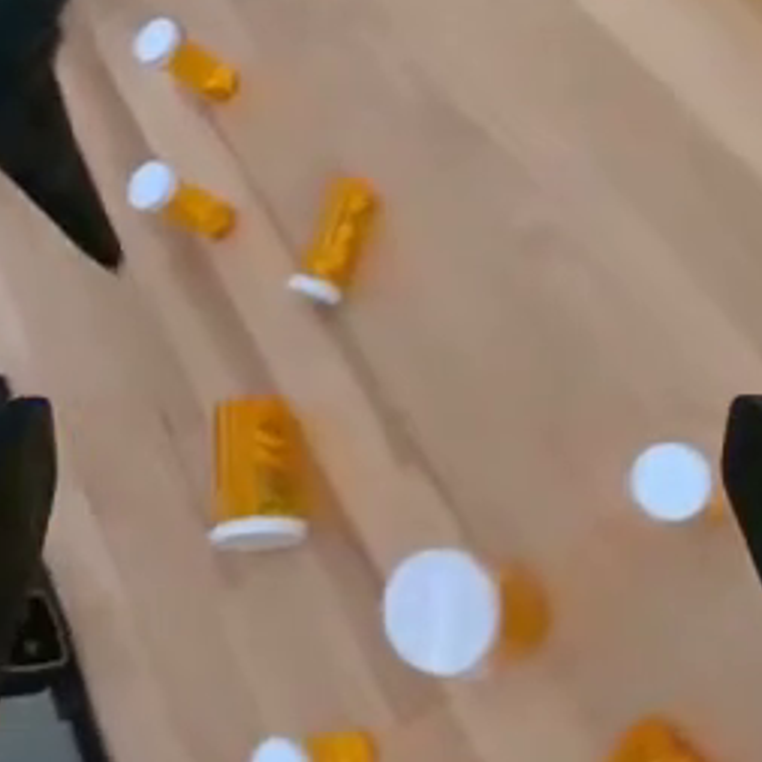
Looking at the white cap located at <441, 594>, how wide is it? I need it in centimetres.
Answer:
4.5 cm
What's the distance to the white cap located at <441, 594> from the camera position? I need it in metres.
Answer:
0.356 m
